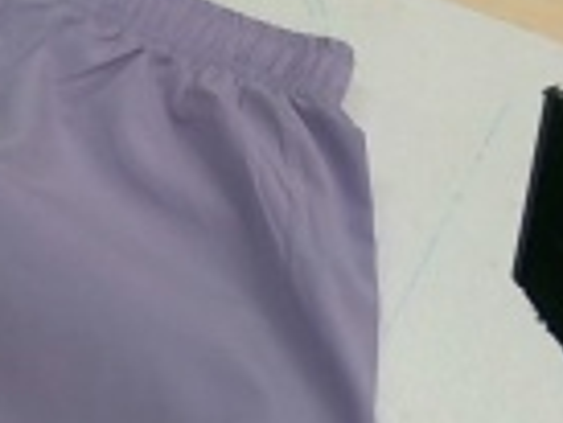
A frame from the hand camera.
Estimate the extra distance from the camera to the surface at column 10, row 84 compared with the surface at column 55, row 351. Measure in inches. 2.5 inches
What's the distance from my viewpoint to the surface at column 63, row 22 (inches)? 12.8 inches
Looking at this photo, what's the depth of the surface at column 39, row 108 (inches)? 11.4 inches
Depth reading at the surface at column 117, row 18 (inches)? 12.8 inches
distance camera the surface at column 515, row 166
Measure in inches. 12.7 inches
